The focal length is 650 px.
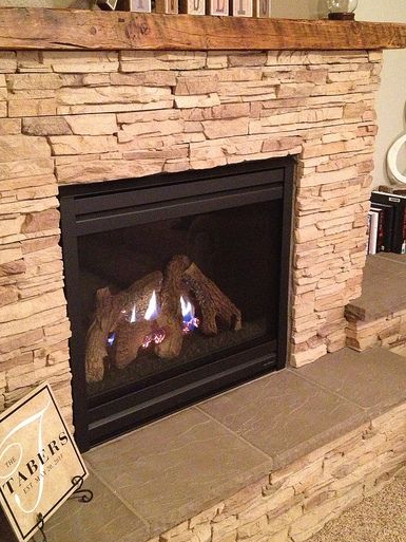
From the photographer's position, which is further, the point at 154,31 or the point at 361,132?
the point at 361,132

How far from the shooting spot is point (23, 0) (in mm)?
1579

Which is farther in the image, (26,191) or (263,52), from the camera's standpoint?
(263,52)

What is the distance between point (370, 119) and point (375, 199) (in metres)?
0.81

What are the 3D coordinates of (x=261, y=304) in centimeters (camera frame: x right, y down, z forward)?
(20, 11, 221)

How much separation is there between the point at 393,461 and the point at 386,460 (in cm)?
5

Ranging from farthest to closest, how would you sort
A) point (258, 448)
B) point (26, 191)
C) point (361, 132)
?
point (361, 132), point (258, 448), point (26, 191)

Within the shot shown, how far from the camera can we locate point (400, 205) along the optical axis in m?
2.86

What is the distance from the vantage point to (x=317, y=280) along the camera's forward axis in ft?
7.26

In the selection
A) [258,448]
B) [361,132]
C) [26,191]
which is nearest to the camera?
[26,191]

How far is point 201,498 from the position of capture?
5.26ft

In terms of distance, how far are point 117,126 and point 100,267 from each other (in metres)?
0.45

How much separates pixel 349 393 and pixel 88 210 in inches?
40.9

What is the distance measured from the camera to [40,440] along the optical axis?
1544 mm

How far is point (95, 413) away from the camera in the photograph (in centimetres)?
178

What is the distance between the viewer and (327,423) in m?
1.92

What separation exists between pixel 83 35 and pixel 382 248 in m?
1.92

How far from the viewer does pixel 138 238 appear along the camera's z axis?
1906 mm

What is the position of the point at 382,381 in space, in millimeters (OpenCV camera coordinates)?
(591, 365, 2147)

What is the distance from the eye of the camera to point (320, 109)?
6.63ft

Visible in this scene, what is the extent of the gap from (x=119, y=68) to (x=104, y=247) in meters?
0.51

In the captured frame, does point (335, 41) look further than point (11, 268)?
Yes

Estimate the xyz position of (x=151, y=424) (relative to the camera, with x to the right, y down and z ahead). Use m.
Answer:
(-0.15, 0.44, 1.89)
